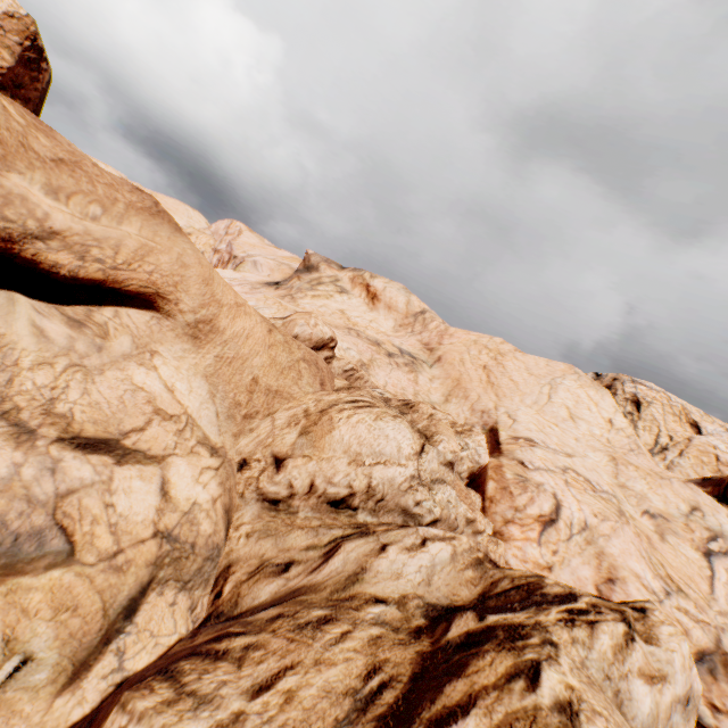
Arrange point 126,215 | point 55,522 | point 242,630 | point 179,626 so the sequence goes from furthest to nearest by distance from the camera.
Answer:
point 126,215 → point 179,626 → point 55,522 → point 242,630

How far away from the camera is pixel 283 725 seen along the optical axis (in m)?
3.97

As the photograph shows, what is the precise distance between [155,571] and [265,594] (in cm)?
215

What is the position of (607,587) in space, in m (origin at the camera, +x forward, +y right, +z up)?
(12.78, 8.57, -7.85)

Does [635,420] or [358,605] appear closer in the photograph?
[358,605]

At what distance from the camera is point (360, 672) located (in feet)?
15.2

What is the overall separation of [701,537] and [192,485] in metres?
18.7

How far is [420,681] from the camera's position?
4.25 meters

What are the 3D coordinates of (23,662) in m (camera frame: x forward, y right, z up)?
(5.52, -5.17, -4.53)

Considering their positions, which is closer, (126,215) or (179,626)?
(179,626)

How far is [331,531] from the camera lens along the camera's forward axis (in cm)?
859

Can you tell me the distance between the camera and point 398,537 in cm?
754

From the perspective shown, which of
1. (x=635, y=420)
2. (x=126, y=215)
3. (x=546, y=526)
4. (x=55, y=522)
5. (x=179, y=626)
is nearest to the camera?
(x=55, y=522)

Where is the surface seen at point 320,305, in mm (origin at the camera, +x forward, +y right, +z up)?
(29891, -3596, 4811)

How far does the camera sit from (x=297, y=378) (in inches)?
475

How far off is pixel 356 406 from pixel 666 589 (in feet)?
41.9

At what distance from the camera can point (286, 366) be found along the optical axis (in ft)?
39.1

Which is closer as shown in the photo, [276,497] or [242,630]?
[242,630]

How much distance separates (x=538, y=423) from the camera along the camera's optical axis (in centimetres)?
1920

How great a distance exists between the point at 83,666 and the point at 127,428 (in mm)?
4161

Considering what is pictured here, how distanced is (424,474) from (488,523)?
18.6ft

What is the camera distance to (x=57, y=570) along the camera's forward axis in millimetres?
5949

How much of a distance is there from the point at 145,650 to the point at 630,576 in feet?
48.9
